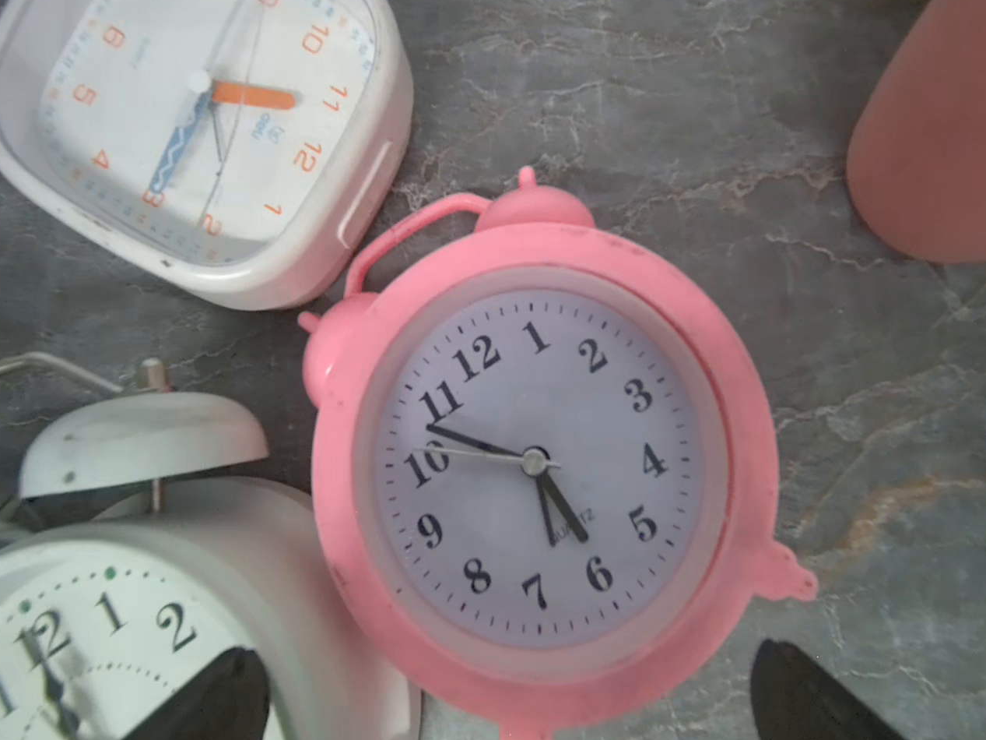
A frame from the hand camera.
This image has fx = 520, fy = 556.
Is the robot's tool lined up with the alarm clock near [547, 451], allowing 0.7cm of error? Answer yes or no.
no

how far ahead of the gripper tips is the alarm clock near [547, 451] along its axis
4.2cm

